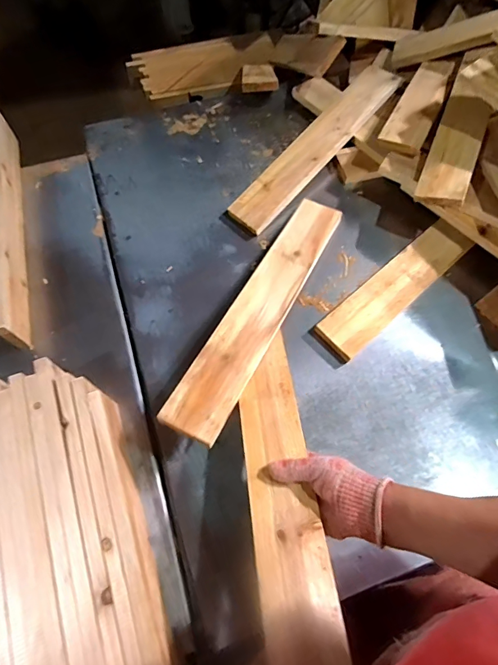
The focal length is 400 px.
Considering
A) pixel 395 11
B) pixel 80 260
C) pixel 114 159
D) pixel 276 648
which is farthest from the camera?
pixel 395 11

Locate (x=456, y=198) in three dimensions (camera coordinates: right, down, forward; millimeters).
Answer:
(367, -237, 707)

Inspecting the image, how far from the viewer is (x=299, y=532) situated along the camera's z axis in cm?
44.9

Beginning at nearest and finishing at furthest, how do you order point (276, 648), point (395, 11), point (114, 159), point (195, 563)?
point (276, 648), point (195, 563), point (114, 159), point (395, 11)

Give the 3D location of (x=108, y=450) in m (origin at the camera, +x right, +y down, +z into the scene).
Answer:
(-0.187, 0.157, 0.533)

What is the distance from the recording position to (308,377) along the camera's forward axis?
2.180 feet

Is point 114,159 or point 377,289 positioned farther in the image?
point 114,159

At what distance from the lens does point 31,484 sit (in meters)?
0.515

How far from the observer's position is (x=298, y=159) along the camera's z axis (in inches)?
32.37

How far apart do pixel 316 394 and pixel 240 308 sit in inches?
7.35

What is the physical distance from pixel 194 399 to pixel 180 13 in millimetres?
2563

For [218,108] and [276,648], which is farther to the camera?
[218,108]

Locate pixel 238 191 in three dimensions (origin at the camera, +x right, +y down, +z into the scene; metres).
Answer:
(-0.023, -0.295, 0.834)

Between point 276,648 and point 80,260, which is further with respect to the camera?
point 80,260

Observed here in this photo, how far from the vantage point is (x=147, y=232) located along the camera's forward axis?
0.778 m

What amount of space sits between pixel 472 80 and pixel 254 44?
96.3 cm

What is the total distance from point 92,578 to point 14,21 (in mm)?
2553

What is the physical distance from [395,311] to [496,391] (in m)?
0.203

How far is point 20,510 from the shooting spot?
19.79 inches

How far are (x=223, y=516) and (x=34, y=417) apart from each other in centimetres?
29.9

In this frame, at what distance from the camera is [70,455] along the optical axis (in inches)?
20.86

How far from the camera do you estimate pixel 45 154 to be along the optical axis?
4.983 feet

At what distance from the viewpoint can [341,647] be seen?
1.233ft
